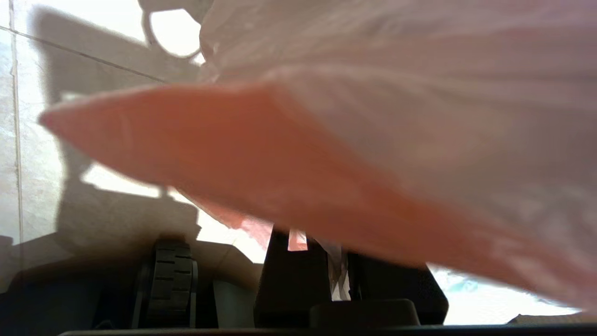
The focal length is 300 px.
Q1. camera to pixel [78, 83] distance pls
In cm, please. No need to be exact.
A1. 31 centimeters

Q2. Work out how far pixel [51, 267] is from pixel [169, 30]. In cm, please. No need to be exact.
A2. 45 centimeters

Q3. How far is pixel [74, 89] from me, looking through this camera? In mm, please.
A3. 309 millimeters

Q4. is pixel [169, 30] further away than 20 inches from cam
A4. no

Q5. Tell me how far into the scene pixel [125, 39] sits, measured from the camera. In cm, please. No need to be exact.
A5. 29 centimeters

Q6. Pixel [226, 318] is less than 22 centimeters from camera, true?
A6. no

